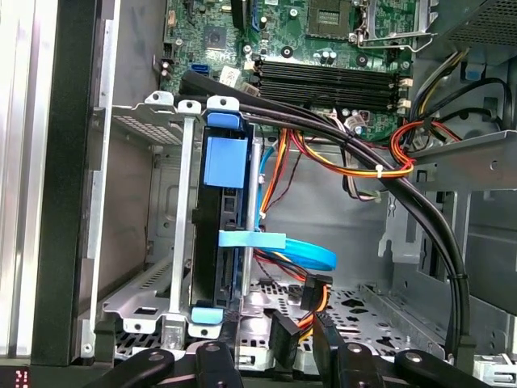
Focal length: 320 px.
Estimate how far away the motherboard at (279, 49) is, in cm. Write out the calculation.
Actual span ~ 23.2 cm
Edge pixels: (165, 21), (401, 79)
Span in the image = sqrt((401 - 165)**2 + (79 - 21)**2) = 243 px
Depth = focal length * actual span / span in the image = 320 * 23.2 / 243 = 30.6 cm
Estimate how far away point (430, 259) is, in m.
0.323
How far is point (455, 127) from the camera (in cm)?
32.7
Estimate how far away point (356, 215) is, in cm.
33.3
